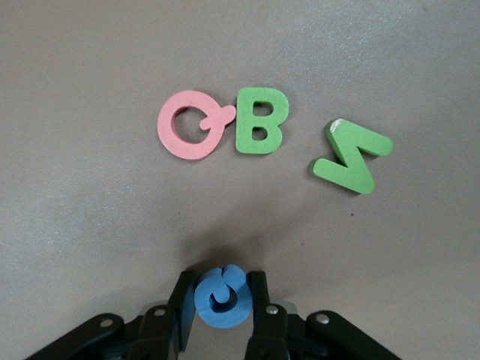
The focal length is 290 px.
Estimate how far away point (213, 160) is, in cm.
14.9
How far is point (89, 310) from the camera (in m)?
0.163
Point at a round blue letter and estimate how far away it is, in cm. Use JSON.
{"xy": [220, 298], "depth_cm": 14.9}
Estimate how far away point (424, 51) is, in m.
0.139
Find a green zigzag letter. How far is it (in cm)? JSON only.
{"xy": [351, 157], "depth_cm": 14.0}
